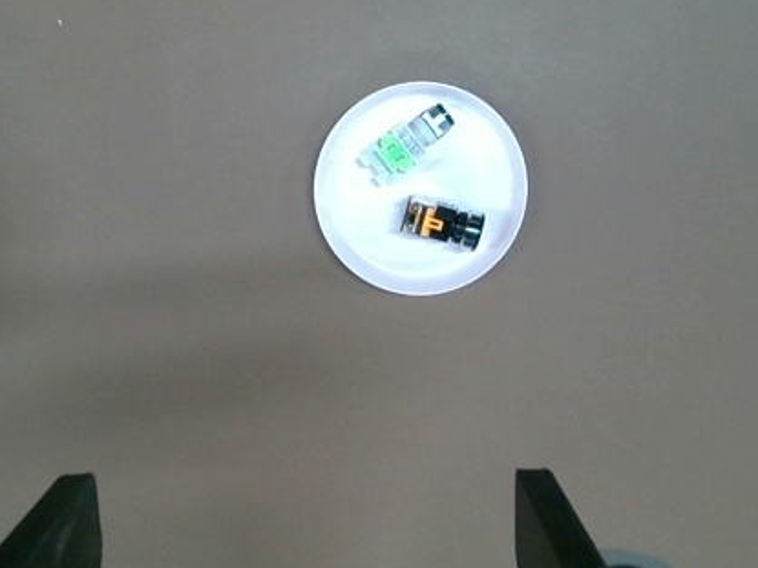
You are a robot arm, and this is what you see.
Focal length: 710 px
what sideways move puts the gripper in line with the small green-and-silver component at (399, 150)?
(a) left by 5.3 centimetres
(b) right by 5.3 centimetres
b
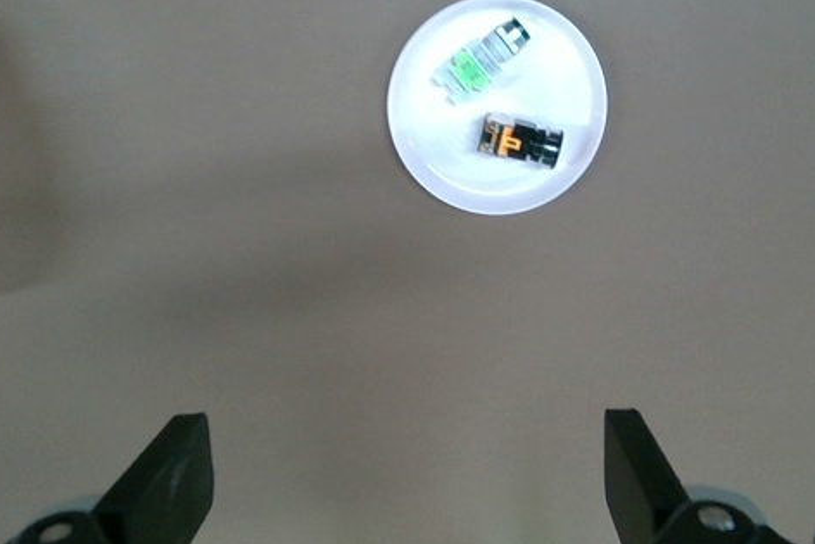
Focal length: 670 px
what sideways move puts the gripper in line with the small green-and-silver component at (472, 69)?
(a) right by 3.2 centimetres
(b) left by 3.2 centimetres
a
